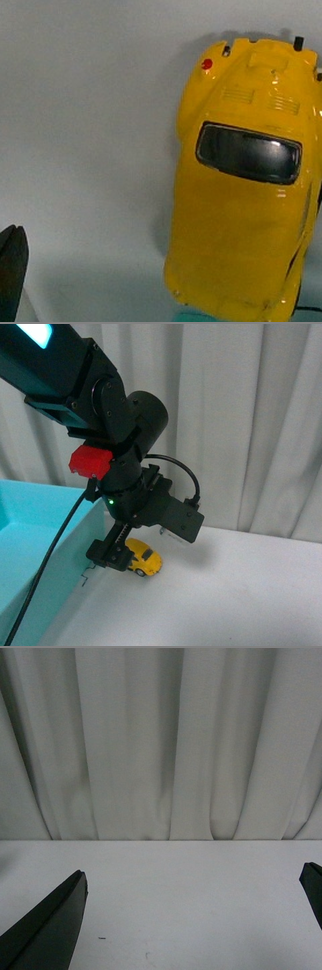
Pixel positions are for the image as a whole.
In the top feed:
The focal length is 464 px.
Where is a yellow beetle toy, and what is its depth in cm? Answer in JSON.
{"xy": [257, 183], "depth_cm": 11.6}
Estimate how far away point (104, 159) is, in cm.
18.0
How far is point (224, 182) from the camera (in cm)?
12.0
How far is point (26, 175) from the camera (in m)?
0.202
